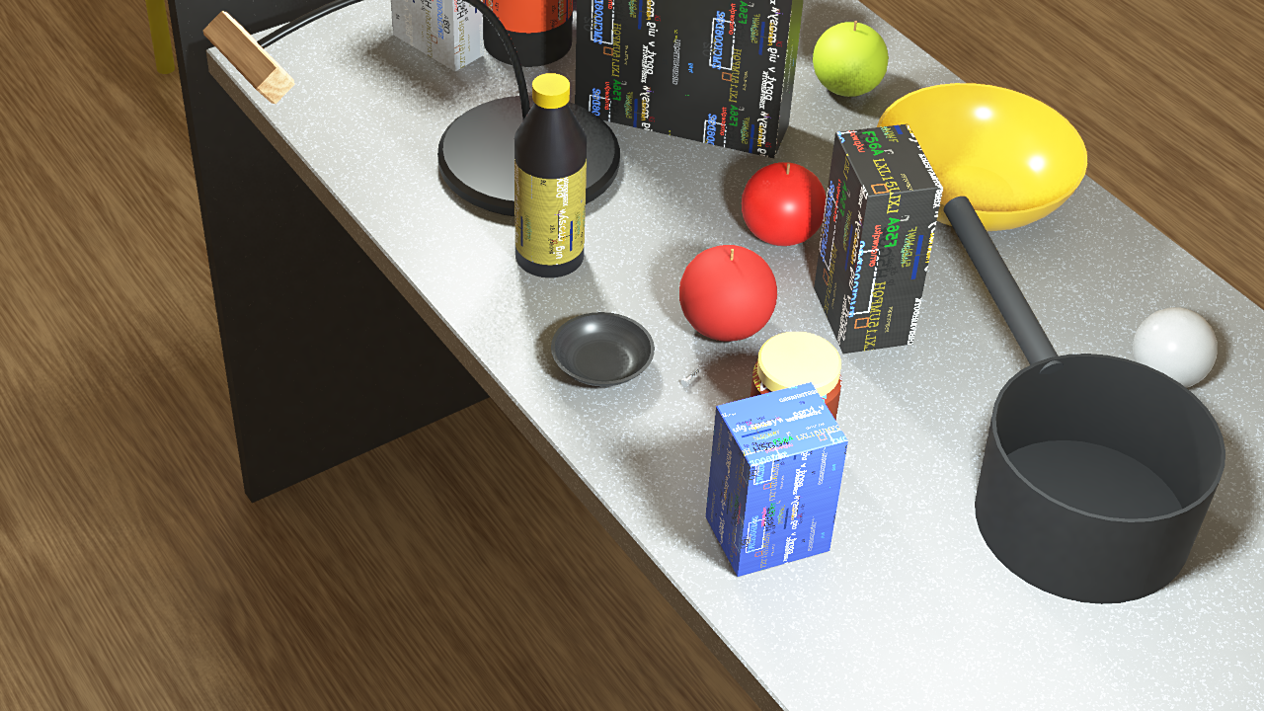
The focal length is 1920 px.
Estimate how far the bowl at (993, 150) lies from the box at (774, 478) in the physical scene. Tell me briefly.
Around 0.56 meters.

What distance is there between the point at (526, 588) and the point at (1034, 86)? Tell me briefly.
It comes to 1.30 meters.

Measure how far the point at (518, 62) and the point at (1010, 181) are from each other. Tell me briefly.
Looks like 0.46 meters.

please estimate depth for the point at (1010, 181)
Tell me briefly.
Estimated at 1.76 meters.

What depth does the camera see the point at (291, 137) at? Tell me briefly.
About 1.77 meters from the camera.

Say the depth of the box at (774, 478). Tell me briefly.
I'd say 1.35 meters.

Determine the distance from the point at (115, 293) to the point at (486, 184). Tell me briefly.
Roughly 1.10 meters.

